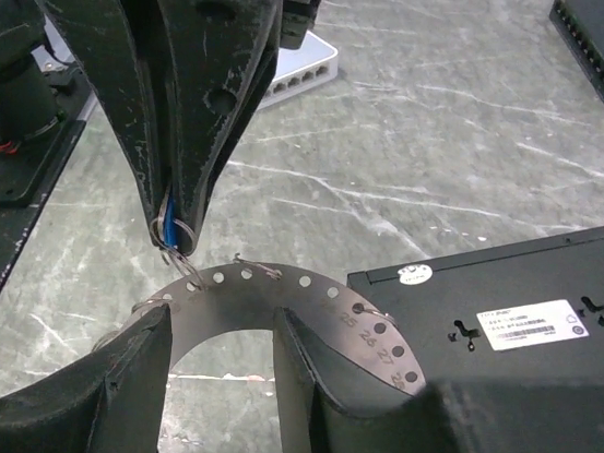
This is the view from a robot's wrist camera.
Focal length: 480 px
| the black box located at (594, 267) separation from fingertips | 0.22 m. |
